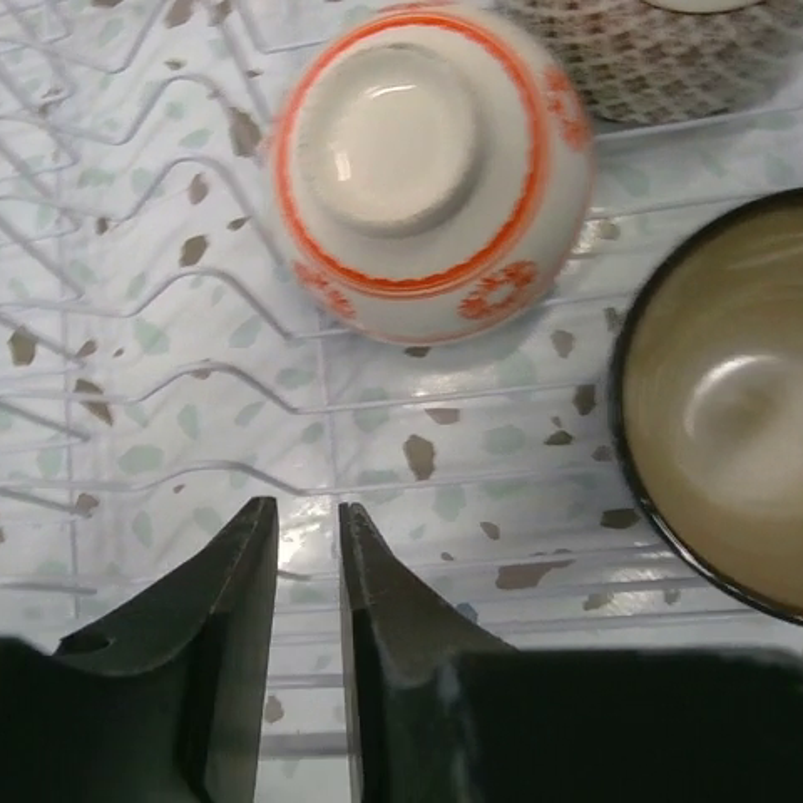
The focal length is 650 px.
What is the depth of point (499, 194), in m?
0.18
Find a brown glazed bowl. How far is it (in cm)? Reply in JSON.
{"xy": [740, 377], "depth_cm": 21.0}
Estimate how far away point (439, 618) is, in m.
0.08
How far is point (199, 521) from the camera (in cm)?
27.6
